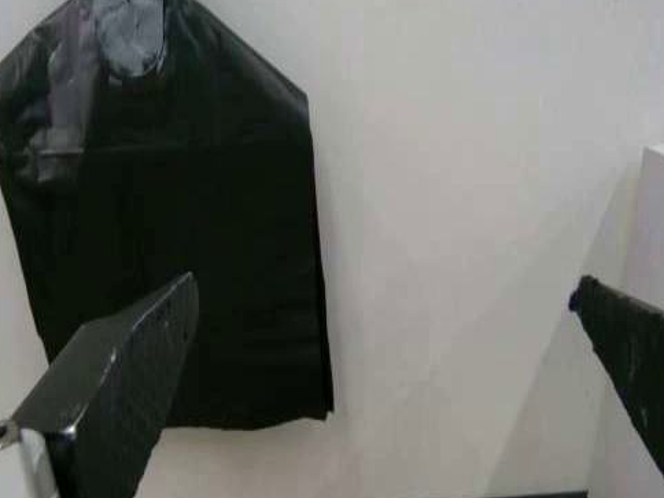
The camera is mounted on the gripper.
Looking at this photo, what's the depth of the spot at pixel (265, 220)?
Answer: Roughly 0.458m.
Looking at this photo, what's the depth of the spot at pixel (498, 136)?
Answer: Roughly 0.484m.
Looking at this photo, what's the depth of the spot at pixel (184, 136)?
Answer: Roughly 0.424m.
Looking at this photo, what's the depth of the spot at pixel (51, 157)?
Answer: Roughly 0.431m.
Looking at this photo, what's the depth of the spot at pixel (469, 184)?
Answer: Roughly 0.499m.
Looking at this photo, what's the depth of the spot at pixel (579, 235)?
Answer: Roughly 0.512m.
